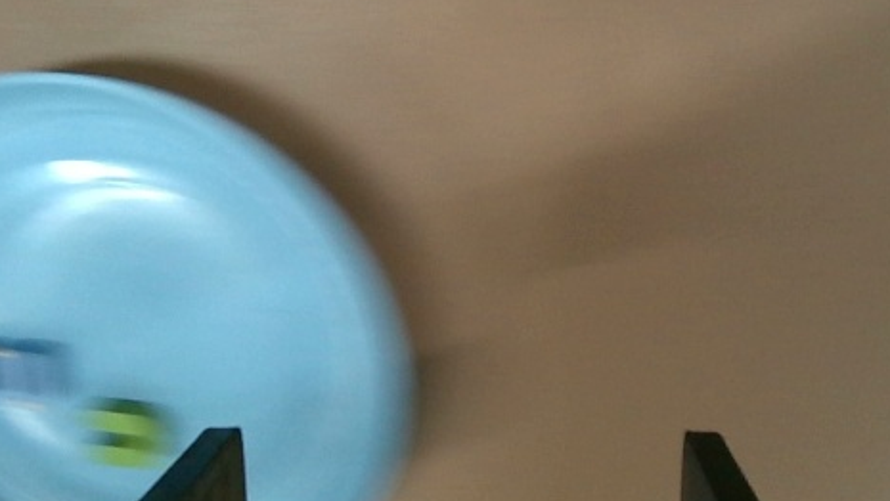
For someone behind the camera facing the same way, is the blue plate at pixel column 138, row 243 on their left-hand side? Yes.
Which half of the photo would you search to find the green letter at pixel column 123, row 429, left or right? Left.
From the wrist camera's view, which side of the green letter at pixel column 123, row 429 faces toward the gripper: left or right? Right.
